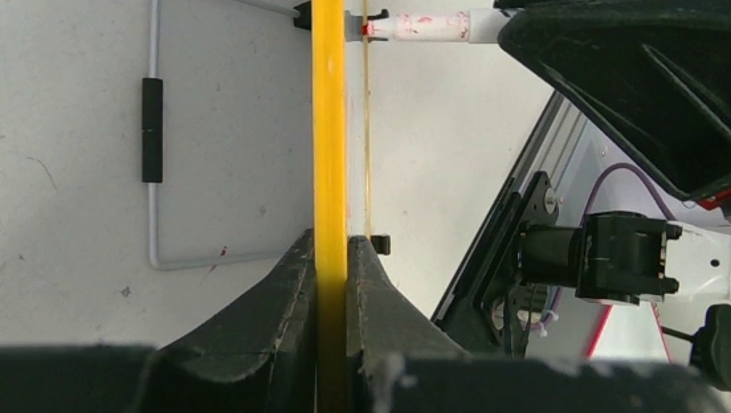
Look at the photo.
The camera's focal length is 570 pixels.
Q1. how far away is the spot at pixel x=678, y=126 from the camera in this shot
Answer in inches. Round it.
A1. 7 in

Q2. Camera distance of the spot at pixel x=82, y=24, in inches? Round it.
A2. 10 in

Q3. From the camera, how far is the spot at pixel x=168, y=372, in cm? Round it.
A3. 4 cm

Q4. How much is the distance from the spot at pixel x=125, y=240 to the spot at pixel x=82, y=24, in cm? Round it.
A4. 10 cm

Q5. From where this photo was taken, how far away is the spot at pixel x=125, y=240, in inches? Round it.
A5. 11 in

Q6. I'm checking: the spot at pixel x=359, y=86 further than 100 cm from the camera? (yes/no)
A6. no

